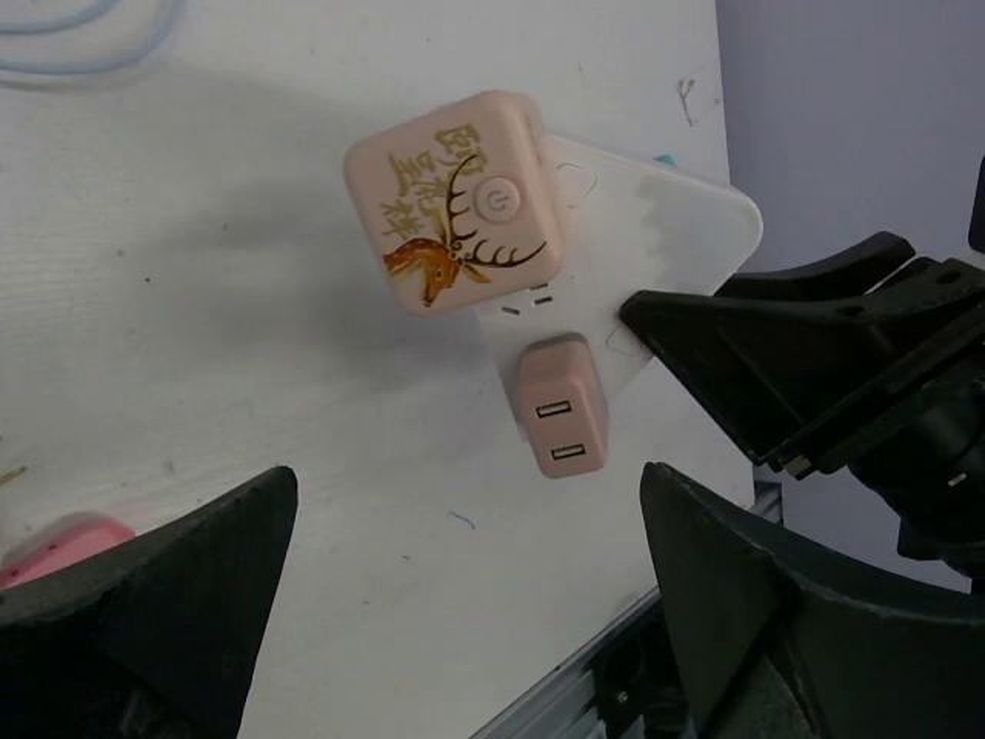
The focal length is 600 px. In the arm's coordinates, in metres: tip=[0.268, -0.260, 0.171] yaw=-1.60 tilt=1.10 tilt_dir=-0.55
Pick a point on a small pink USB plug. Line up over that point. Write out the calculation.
Small pink USB plug: at (560, 407)
Where the gripper would land: (222, 440)
Offset right in the picture ≈ 0.067 m
Offset up in the picture ≈ 0.015 m
Picture right, in the arm's axes = (cos(yaw), sin(yaw)) = (cos(-1.60), sin(-1.60)) = (-0.029, -1.000)
Picture up, in the arm's axes = (-sin(yaw), cos(yaw)) = (1.000, -0.029)
Move = offset right × picture right + offset up × picture up = 0.067 × (-0.029, -1.000) + 0.015 × (1.000, -0.029) = (0.013, -0.067) m
Target = tip + move = (0.268, -0.260) + (0.013, -0.067) = (0.281, -0.327) m
Length of the move = √(0.013² + (-0.067)²) = 0.068 m
Lined up already (within 0.02 m)? 0.068 ≥ 0.02, so no
